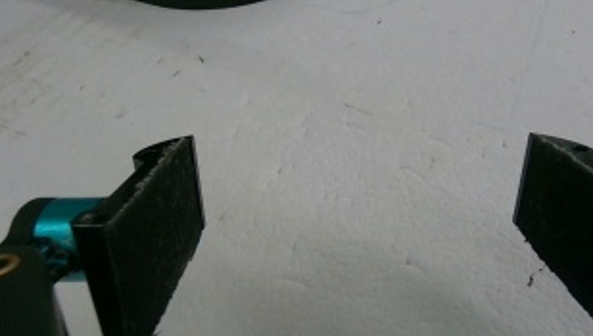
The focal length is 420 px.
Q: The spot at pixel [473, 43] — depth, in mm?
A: Its depth is about 197 mm.
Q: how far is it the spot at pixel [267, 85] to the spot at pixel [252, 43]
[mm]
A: It comes to 34 mm.
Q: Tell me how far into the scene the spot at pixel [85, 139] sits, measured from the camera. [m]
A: Depth: 0.181 m.
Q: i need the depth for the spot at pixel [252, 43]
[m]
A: Its depth is about 0.213 m.
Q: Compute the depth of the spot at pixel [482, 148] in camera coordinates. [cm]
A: 15.6 cm, roughly.
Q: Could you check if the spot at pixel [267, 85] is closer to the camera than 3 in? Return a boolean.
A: False
